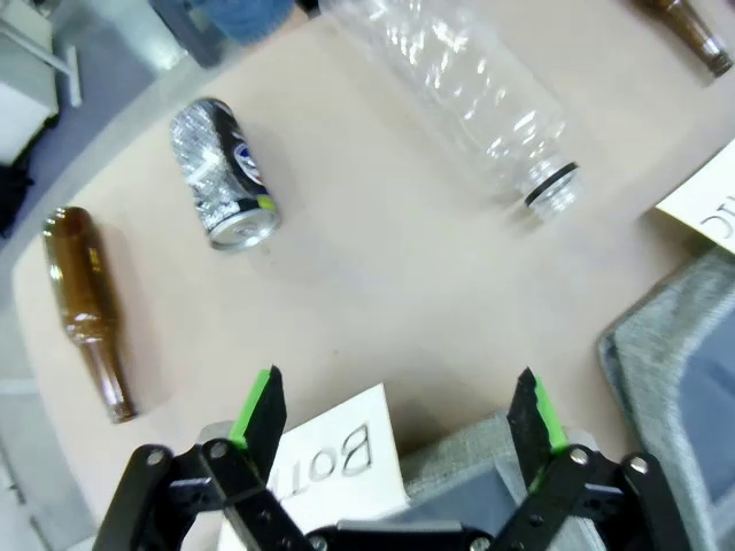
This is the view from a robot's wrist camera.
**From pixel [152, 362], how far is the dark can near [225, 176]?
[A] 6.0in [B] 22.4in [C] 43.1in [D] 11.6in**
[A] 6.0in

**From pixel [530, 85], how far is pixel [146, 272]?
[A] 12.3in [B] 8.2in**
[A] 12.3in

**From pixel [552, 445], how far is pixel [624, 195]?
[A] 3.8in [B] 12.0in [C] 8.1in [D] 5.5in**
[C] 8.1in

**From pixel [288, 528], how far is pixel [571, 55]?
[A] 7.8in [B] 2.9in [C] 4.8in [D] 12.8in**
[D] 12.8in

